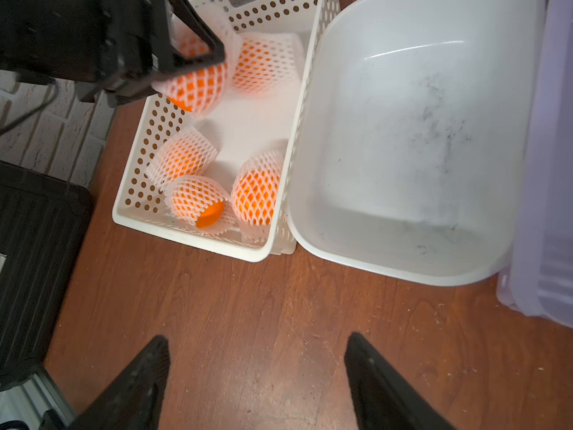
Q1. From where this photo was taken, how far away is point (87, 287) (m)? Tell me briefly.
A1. It's 0.418 m away.

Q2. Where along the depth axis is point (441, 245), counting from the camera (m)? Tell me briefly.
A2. Maybe 0.230 m.

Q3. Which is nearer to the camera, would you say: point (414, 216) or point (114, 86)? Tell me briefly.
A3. Point (114, 86), I think.

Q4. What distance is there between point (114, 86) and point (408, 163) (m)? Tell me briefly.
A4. Around 0.274 m, point to point.

